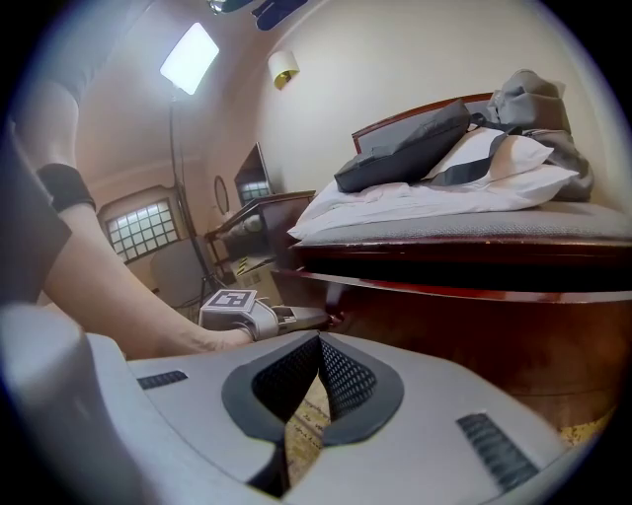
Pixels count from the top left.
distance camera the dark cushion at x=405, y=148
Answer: ~29.1 cm
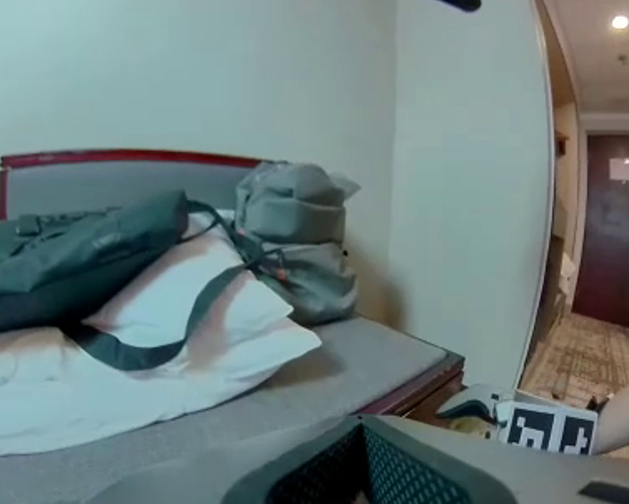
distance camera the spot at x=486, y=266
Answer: ~77.4 cm
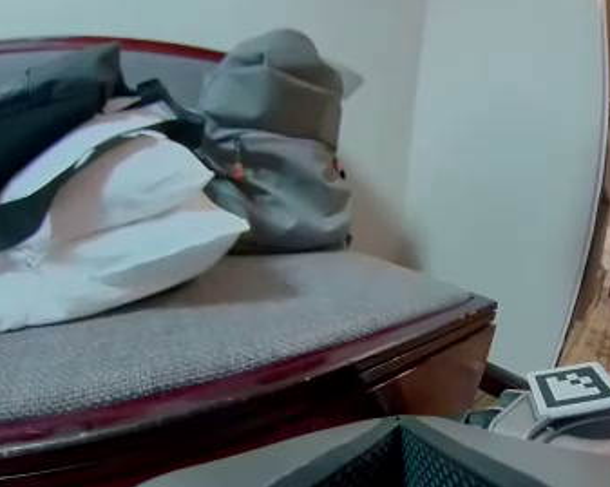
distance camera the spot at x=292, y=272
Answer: ~33.8 cm
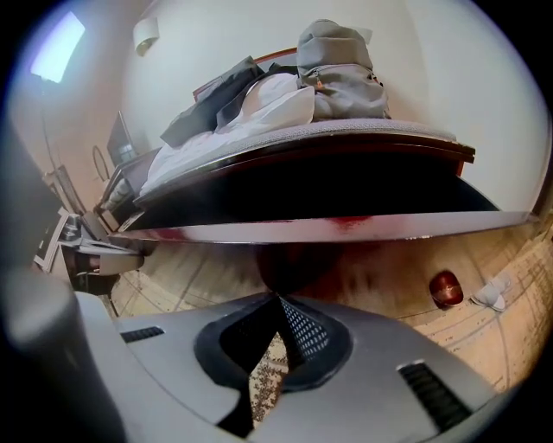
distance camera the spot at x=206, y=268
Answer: ~56.2 cm
